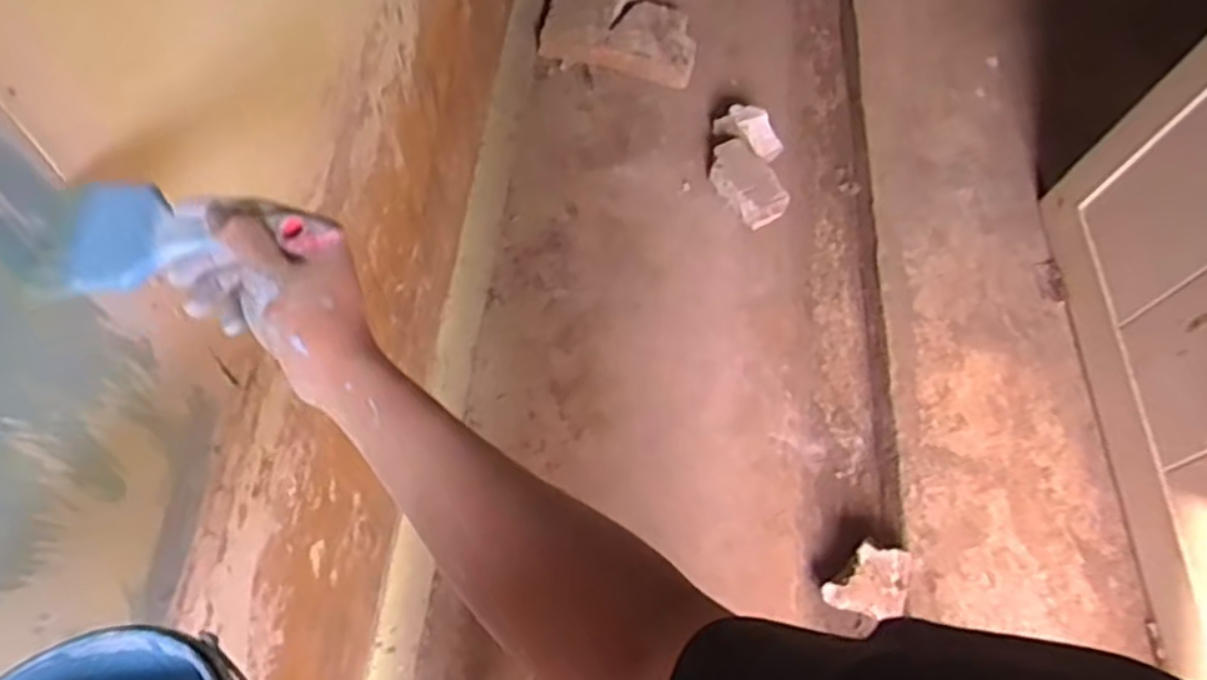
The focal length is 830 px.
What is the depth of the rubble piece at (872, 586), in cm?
149.4
